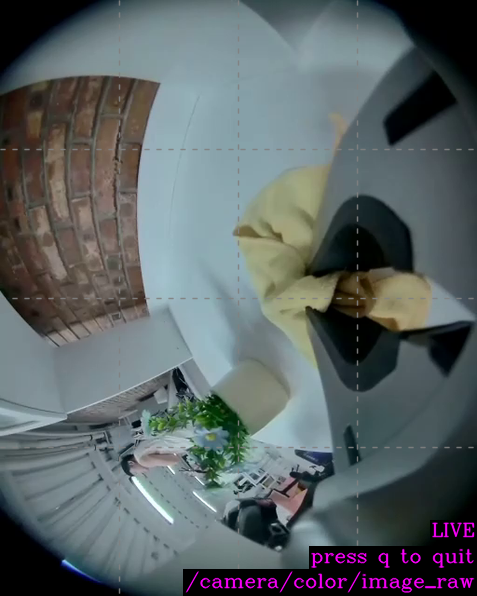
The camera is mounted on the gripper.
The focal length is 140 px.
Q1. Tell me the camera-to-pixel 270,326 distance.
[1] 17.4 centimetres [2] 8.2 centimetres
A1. 1

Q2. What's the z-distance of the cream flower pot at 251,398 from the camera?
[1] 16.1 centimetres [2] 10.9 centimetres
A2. 1

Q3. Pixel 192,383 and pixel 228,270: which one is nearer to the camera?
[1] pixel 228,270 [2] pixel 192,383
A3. 1

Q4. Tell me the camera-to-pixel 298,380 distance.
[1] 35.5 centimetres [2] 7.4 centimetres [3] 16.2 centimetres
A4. 3

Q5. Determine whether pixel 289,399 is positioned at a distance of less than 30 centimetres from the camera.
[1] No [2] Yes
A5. 2

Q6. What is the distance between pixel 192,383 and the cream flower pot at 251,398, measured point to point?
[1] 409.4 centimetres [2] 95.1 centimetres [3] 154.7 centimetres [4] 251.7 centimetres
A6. 2

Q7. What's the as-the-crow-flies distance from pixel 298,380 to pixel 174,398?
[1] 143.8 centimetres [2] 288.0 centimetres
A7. 1

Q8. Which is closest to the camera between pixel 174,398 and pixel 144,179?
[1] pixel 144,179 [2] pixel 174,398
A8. 1

